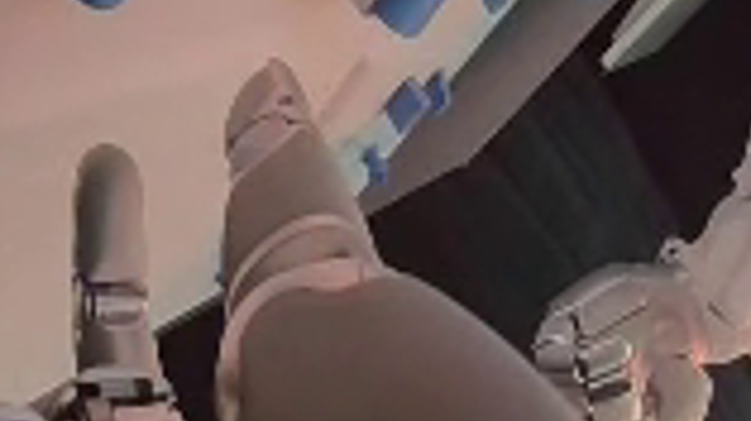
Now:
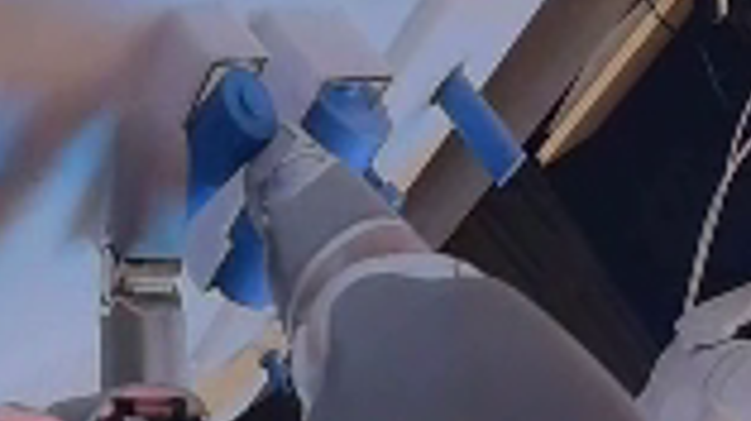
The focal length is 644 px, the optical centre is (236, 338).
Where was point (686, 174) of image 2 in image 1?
[748, 102]
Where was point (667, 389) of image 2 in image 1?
[721, 227]
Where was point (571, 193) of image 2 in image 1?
[632, 106]
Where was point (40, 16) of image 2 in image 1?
out of view
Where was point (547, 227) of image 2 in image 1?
[606, 135]
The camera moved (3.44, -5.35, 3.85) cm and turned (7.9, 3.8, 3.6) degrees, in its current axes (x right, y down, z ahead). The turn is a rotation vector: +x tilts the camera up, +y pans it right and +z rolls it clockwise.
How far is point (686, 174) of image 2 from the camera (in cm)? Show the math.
Same point in image 1: (748, 102)
Lens distortion: too large to triangulate
Estimated depth: about 235.7 cm
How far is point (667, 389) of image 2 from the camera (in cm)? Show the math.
Same point in image 1: (721, 227)
Lens distortion: too large to triangulate
Estimated depth: about 32.8 cm
